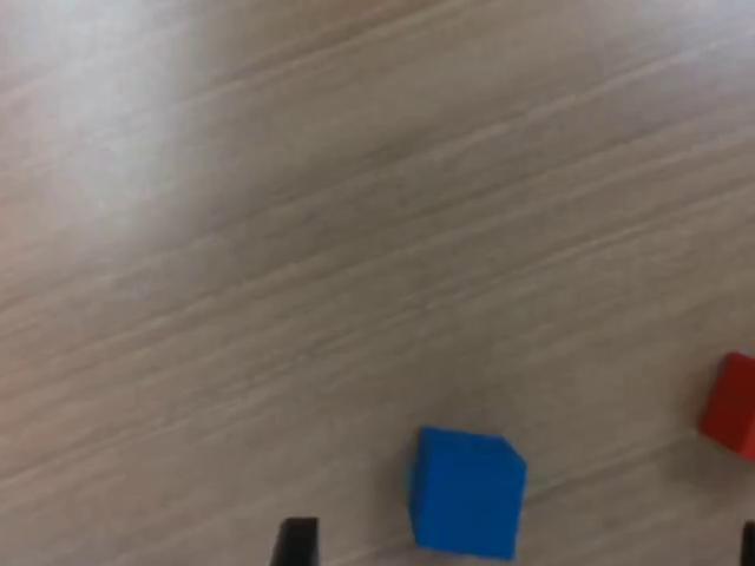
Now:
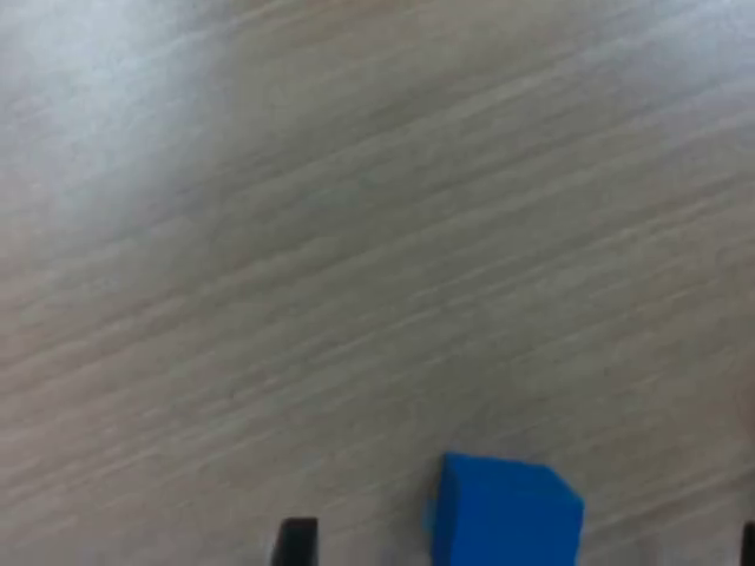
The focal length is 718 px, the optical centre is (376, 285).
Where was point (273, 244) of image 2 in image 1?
[285, 256]
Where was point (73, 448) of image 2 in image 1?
[121, 418]
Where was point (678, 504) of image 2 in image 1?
[609, 470]
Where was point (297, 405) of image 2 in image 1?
[303, 386]
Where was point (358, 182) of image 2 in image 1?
[355, 206]
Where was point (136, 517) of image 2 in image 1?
[171, 474]
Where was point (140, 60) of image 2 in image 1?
[179, 104]
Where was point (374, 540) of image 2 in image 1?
[364, 495]
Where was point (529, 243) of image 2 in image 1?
[493, 258]
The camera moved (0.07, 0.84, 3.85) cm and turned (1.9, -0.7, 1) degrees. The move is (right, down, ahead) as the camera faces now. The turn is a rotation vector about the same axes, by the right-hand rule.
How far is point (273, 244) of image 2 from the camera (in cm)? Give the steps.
Match in image 1: (285, 256)
Lens distortion: small
Without the rotation = (285, 256) rotated by (-1.9, 0.7, -1) degrees = (294, 281)
Shift in y = 281 − 244 = 37 px
Pixels from centre = 281 − 285 = -4 px
Depth = (focal length × move down − pixels from centre × move ahead) / shift = (718 × 0.84 − (-4) × 3.85) / 37 = (603.12 − (-15.4)) / 37 = 618.52 / 37 = 16.7 cm
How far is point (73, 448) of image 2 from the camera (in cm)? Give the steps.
Match in image 1: (121, 418)
Lens distortion: small
Without the rotation = (121, 418) rotated by (-1.9, 0.7, -1) degrees = (132, 447)
Shift in x = 132 − 73 = 59 px
Pixels from centre = 132 − 376 = -244 px
Depth = (focal length × move right − pixels from centre × move ahead) / shift = (718 × 0.07 − (-244) × 3.85) / 59 = (50.26 − (-939.4)) / 59 = 989.66 / 59 = 16.8 cm
